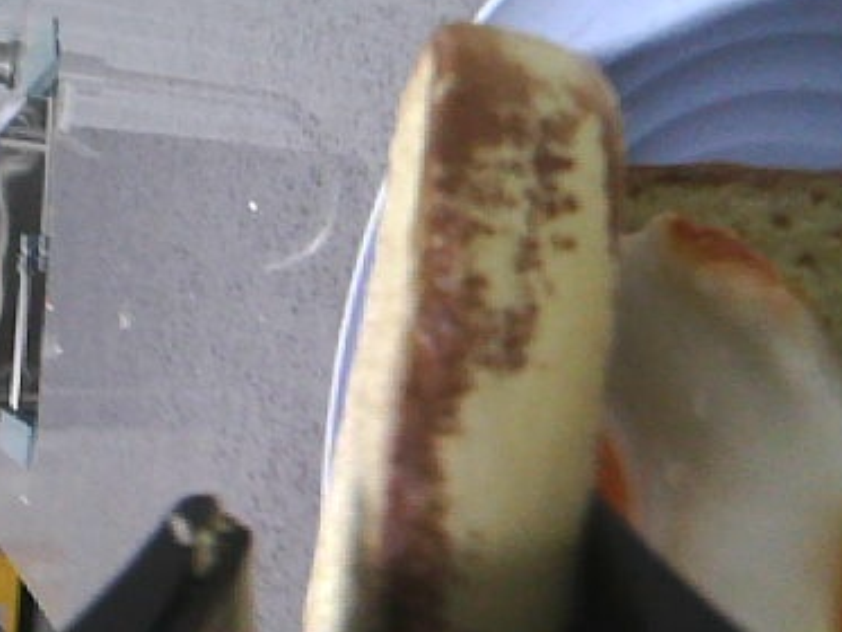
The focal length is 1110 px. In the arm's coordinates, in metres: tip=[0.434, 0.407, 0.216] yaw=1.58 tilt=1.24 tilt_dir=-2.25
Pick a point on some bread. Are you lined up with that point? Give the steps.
Bread: pixel (463, 475)
Going straight down, the gripper lands at: (744, 572)
Offset right in the picture ≈ 0.027 m (as if seen from straight overhead; perspective puts the point's pixel left of the landing spot)
Offset up in the picture ≈ 0.008 m
Picture right, in the arm's axes = (cos(yaw), sin(yaw)) = (cos(1.58), sin(1.58)) = (-0.009, 1.000)
Picture up, in the arm's axes = (-sin(yaw), cos(yaw)) = (-1.000, -0.009)
Move = offset right × picture right + offset up × picture up = 0.027 × (-0.009, 1.000) + 0.008 × (-1.000, -0.009) = (-0.008, 0.027) m
Goal = tip + move = (0.434, 0.407) + (-0.008, 0.027) = (0.426, 0.434) m
Distance to move = √((-0.008)² + 0.027²) = 0.028 m
Lined up (within 0.02 m)? 0.028 ≥ 0.02, so no
